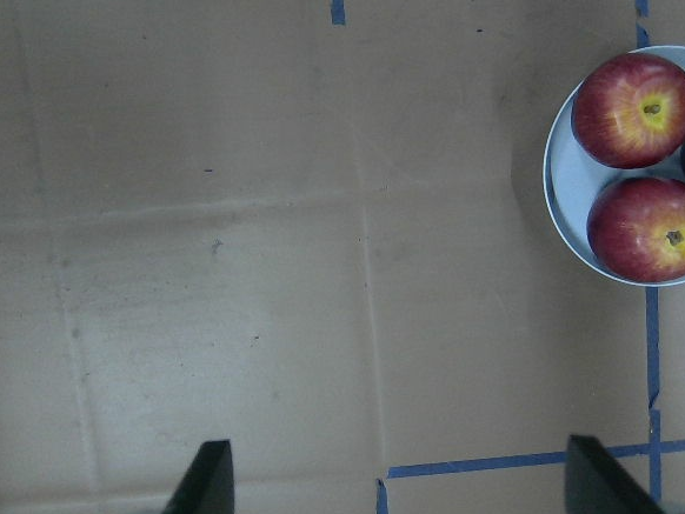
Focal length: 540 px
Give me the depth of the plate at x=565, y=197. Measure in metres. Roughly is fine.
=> 0.43 m
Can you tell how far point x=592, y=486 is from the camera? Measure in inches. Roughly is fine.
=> 5 in
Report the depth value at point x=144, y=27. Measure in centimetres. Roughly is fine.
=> 43 cm
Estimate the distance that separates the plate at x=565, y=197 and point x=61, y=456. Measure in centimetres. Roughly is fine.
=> 47 cm
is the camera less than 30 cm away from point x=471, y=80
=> no
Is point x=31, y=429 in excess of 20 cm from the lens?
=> yes
